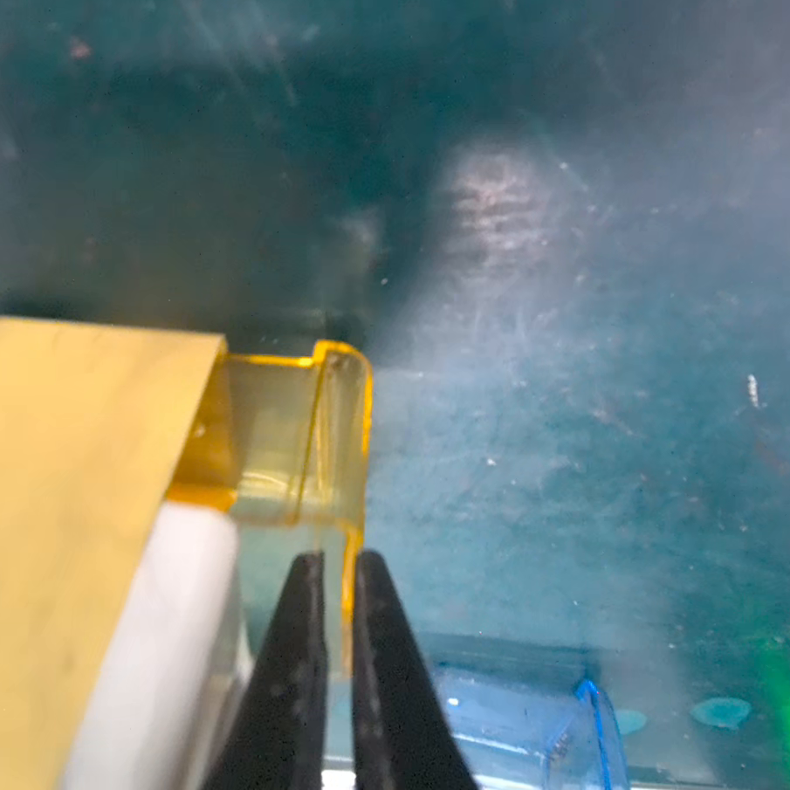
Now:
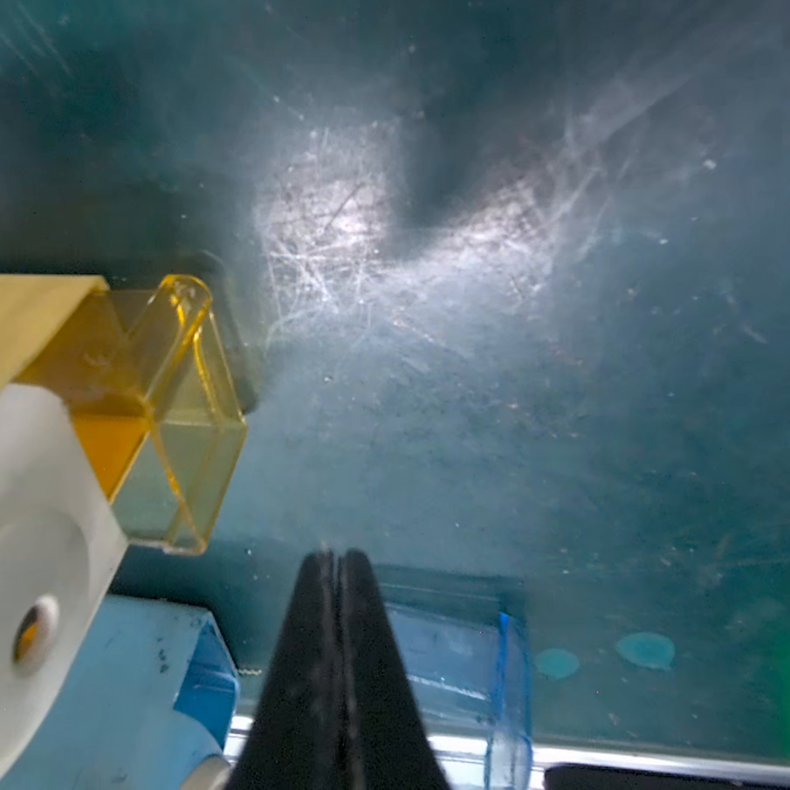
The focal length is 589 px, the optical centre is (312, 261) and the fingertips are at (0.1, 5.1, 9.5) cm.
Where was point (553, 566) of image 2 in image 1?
[661, 641]
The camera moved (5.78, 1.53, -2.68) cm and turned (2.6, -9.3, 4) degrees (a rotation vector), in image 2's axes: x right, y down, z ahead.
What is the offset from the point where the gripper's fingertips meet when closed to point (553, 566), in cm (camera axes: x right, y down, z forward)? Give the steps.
In image 1: (661, 641)
Lens distortion: small
Corrected for the turn = (661, 641) rotated by (-2.6, 9.3, -4) degrees = (853, 700)
Parallax in x = 853 - 553 = 300 px
Pixels from centre = 853 - 312 = 541 px
Depth = (focal length · move right - pixels from centre · move ahead) / parallax = (589 · 5.78 - 541 · (-2.68)) / 300 = (3404.42 - (-1449.88)) / 300 = 4854.3 / 300 = 16.2 cm
Right of the camera ≈ 6.6 cm
Down from the camera ≈ 7.9 cm
Offset = (right, down, depth) - fingertips = (6.6, 7.9, 16.2) - (0.1, 5.1, 9.5) = (6.5, 2.8, 6.7) cm
Would the fingertips close on that exact spot? no
